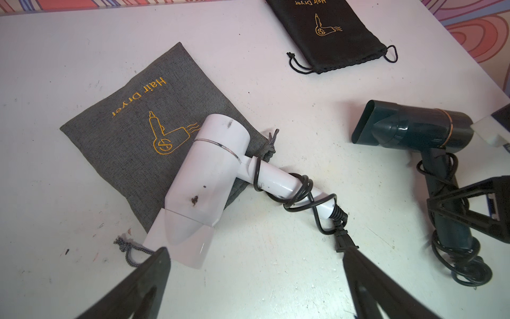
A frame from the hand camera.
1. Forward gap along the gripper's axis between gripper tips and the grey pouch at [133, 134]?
Roughly 15.9 centimeters
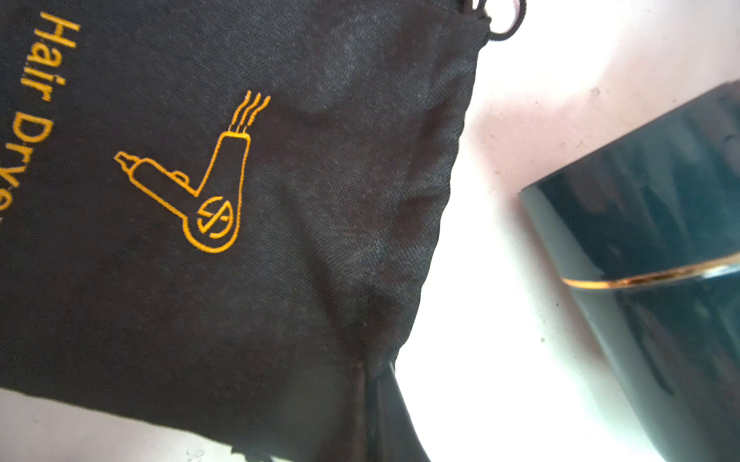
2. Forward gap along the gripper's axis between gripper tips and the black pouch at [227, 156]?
Roughly 5.9 centimeters
